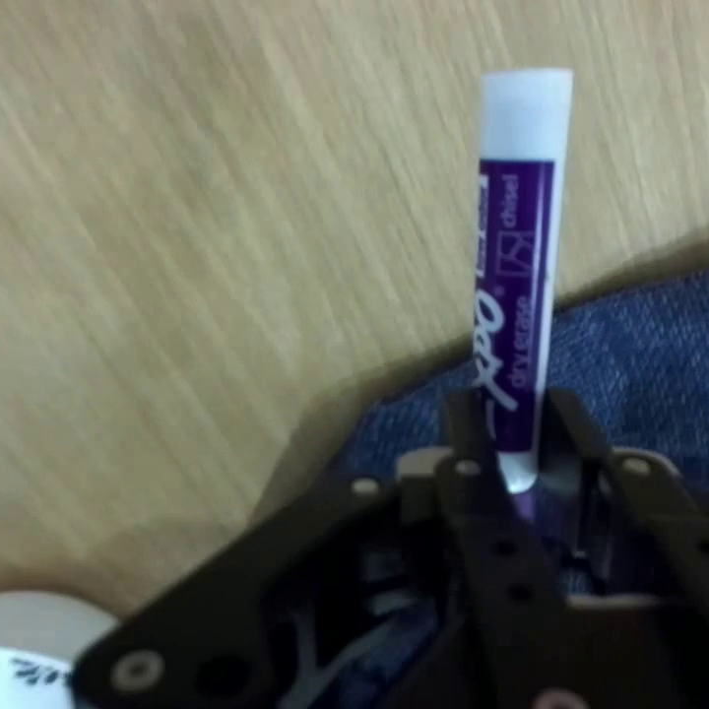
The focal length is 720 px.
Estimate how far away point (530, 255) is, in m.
0.139
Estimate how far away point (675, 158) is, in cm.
24.2
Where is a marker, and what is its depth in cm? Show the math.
Position in the image: (525, 116)
Opposite edges: (475, 278), (553, 281)
Size in the image = sqrt((553 - 475)^2 + (281 - 278)^2) = 78 px
Real size ≈ 1.5 cm
Distance from the camera = focal length * real size / size in the image = 720 * 1.5 / 78 = 13.8 cm
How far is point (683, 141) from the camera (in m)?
0.239
